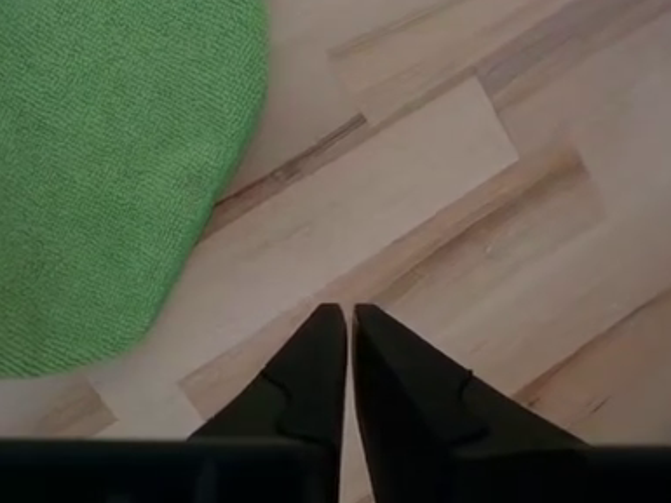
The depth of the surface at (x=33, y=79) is 0.201 m.
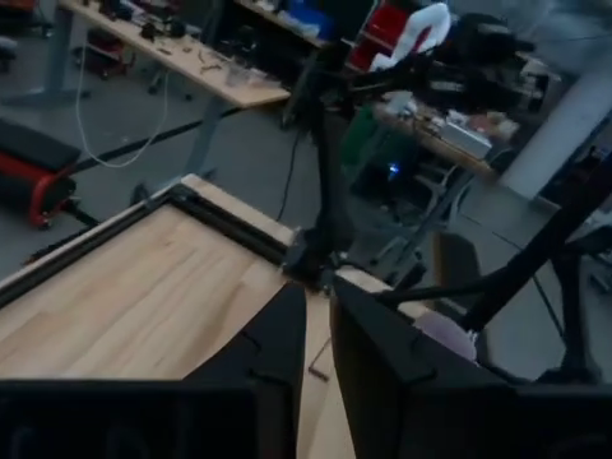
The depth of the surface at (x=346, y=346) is 0.090 m.
